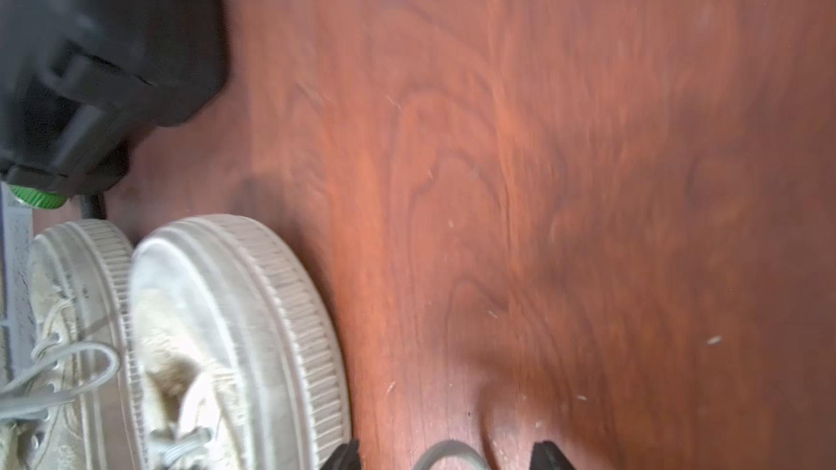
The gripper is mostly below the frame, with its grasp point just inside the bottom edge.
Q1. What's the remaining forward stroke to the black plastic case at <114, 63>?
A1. Approximately 11.7 centimetres.

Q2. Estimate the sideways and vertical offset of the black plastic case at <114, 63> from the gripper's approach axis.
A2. 16.1 centimetres to the left / 10.5 centimetres up.

